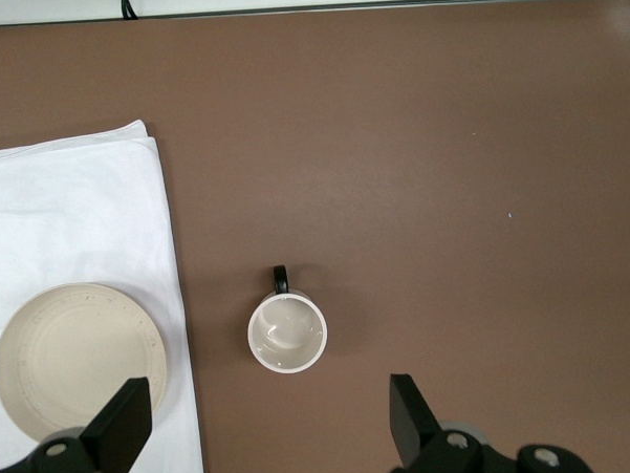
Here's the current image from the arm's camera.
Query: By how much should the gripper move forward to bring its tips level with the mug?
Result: 39.0 cm
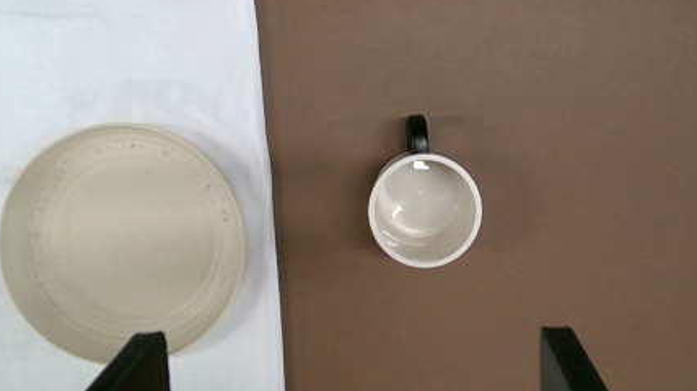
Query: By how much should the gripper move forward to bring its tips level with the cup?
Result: 43.4 cm
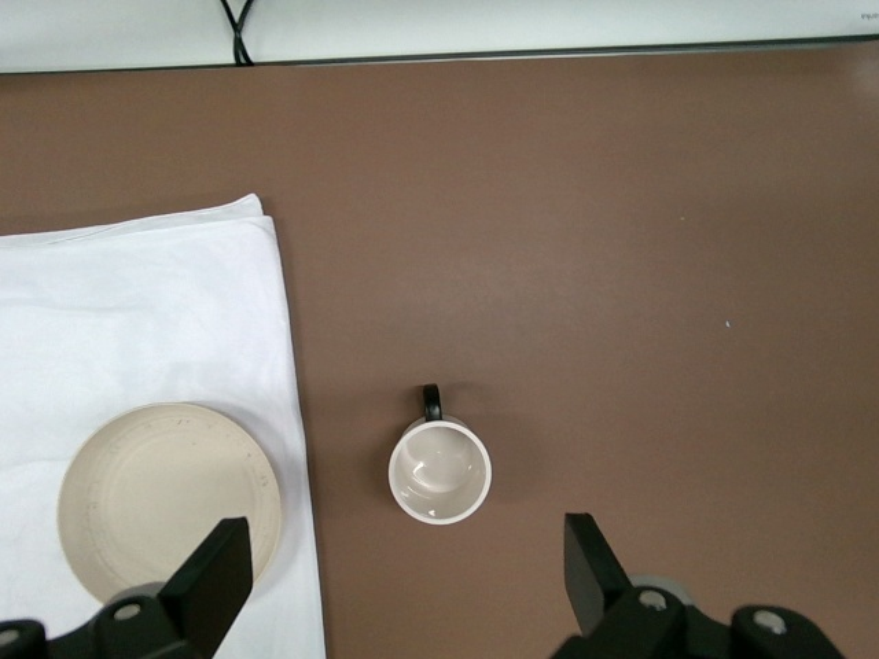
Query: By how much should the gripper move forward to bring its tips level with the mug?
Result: 39.4 cm
